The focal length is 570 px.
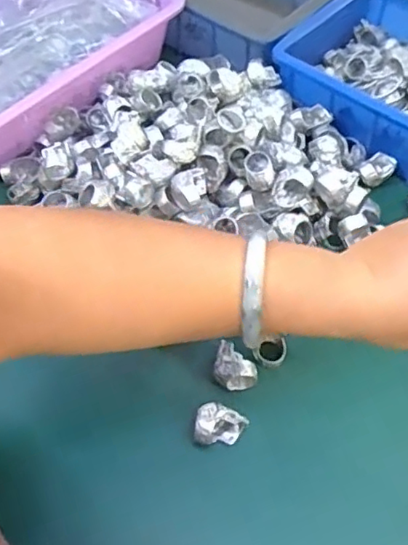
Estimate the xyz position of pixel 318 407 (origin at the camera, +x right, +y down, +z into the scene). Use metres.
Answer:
(0.081, 0.094, 0.412)

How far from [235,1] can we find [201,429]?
20.99 inches

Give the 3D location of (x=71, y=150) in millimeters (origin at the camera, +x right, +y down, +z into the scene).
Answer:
(-113, -105, 483)

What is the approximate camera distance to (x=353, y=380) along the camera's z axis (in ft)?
1.370

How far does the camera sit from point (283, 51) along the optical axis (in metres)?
0.538

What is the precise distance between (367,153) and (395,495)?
294 mm

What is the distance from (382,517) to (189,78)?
387 millimetres

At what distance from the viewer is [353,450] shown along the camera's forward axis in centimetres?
39.9

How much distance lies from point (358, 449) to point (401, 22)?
447 millimetres

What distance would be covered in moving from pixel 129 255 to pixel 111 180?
0.182 m

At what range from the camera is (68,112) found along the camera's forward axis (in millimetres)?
526

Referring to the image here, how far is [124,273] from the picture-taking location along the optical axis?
296 mm

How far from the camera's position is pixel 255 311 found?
0.315m

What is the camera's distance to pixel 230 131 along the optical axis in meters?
0.464

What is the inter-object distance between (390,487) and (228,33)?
45.3 centimetres

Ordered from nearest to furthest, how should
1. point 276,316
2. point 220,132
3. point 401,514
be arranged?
point 276,316
point 401,514
point 220,132

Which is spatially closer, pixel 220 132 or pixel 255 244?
pixel 255 244

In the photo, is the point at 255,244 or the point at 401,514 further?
the point at 401,514

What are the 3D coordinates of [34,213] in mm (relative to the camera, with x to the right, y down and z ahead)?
(-90, -32, 303)

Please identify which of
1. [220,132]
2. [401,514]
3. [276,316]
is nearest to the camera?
[276,316]

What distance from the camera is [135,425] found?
1.357 ft

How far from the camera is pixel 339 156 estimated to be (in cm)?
49.9
